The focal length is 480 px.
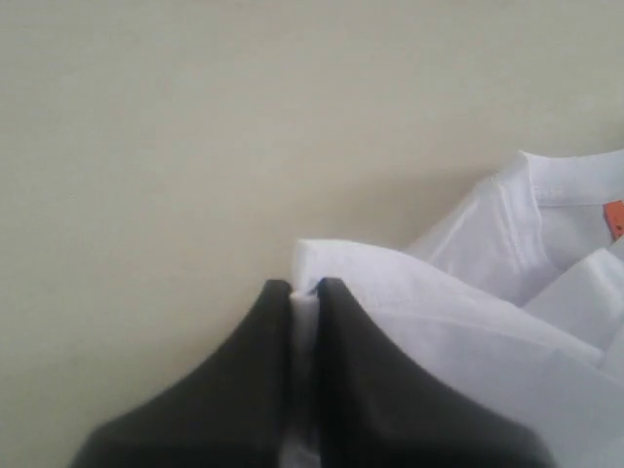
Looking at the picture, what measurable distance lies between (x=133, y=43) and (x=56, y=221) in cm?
8.7

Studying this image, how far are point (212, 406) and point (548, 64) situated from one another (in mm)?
282

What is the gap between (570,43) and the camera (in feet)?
0.953

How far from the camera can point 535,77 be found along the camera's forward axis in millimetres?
271

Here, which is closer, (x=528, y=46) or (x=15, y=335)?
(x=15, y=335)

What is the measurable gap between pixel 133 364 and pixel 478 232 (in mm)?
150

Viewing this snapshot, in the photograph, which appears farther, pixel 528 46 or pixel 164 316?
pixel 528 46

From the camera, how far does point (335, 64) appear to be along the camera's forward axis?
0.783 feet

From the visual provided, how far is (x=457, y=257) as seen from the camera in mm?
210

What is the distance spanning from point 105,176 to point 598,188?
237 mm

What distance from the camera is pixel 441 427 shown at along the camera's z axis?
61 mm

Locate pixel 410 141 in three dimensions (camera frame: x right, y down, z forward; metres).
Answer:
(0.049, -0.034, 0.235)

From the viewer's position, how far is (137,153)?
0.204 m

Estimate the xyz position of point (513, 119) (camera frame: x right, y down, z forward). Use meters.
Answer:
(0.107, -0.049, 0.254)

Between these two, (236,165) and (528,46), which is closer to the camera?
(236,165)

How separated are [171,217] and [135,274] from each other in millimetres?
27

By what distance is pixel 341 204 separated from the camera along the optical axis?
0.714 ft

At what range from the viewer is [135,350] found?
0.182m

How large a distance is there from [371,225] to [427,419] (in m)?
0.157

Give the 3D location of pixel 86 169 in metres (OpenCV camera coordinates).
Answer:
(-0.092, -0.018, 0.198)

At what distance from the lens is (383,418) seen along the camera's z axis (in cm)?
6.2
